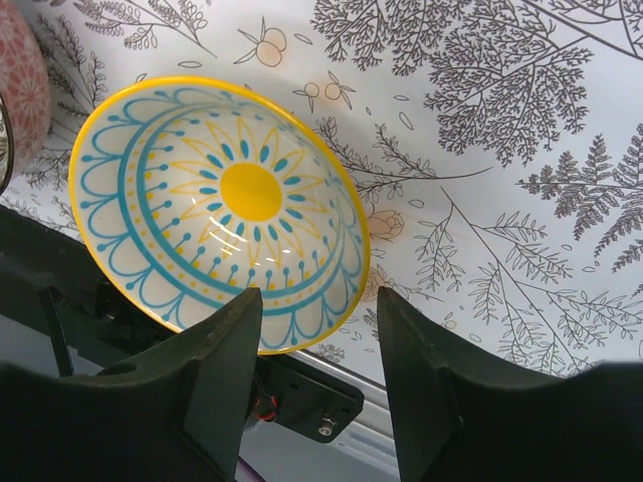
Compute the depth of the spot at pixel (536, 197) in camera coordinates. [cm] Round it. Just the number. 17
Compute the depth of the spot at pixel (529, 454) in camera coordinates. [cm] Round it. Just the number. 5
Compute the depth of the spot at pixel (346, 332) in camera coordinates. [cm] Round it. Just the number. 24
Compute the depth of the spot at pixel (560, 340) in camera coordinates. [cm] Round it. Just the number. 21
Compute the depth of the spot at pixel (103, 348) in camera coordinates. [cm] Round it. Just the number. 31
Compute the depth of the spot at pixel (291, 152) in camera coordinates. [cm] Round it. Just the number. 17
